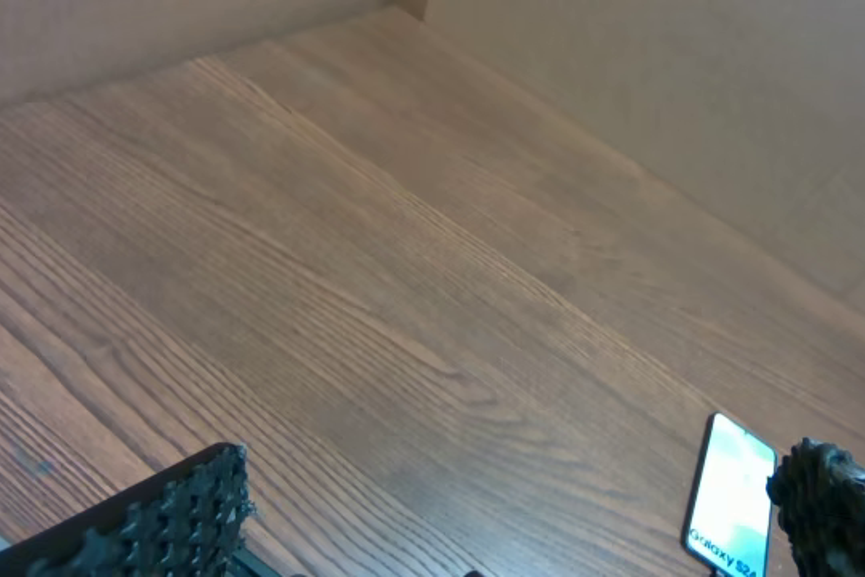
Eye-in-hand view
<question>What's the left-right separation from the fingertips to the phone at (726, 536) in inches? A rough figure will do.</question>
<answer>Right by 8 inches</answer>
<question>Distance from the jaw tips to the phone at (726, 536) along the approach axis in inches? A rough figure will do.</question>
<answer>9 inches</answer>
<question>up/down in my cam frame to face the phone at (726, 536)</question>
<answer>Down</answer>
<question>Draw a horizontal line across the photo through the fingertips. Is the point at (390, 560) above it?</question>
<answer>No</answer>
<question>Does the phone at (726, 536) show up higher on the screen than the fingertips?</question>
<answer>No</answer>
